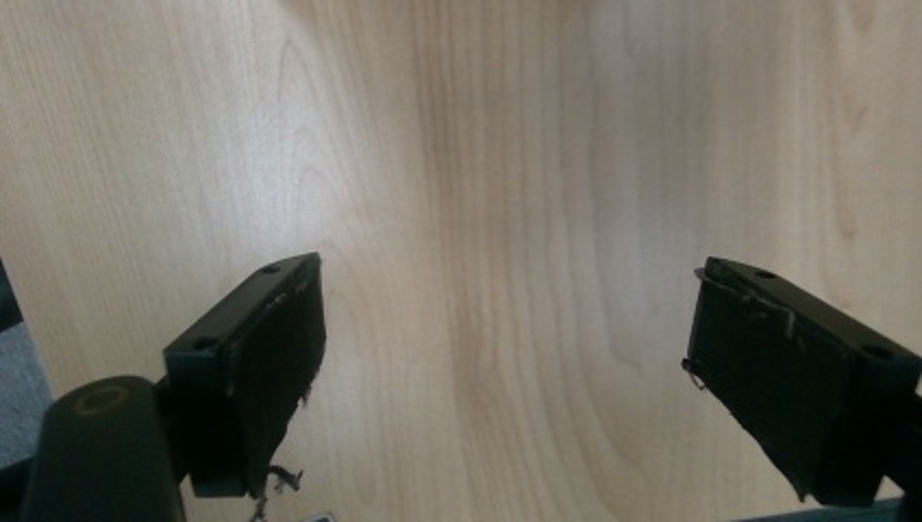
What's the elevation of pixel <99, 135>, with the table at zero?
0 millimetres
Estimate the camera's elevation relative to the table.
190 millimetres
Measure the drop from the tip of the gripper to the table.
84 millimetres
